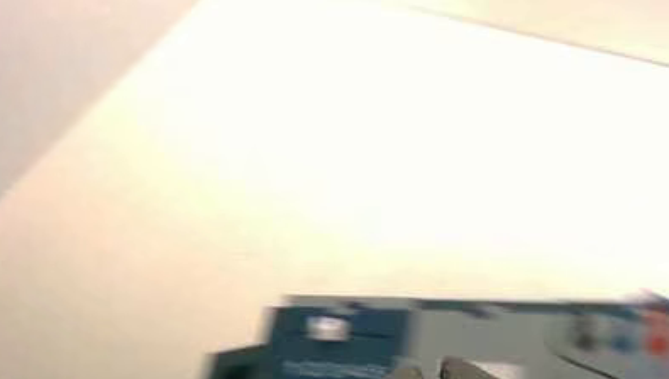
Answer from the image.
[request] How far is it from the surface at column 143, row 102 over to the surface at column 666, row 17? Reply in plain English.
[reply] About 58.2 cm, straight-line.
[request] What distance separates the surface at column 63, row 134 from the surface at column 14, row 61? Reply in plain English.
[reply] roughly 10.5 cm
[request] how far away is the surface at column 63, row 134 from the camera in this shot
Reply in plain English.
[reply] Roughly 89.0 cm from the viewpoint.
[request] closest to cam between the surface at column 451, row 261 and the surface at column 143, row 102? Reply in plain English.
[reply] It looks like the surface at column 451, row 261 is nearer.
[request] How far back from the lens is the surface at column 507, row 186? Reply in plain English.
[reply] It's about 65.6 cm away.
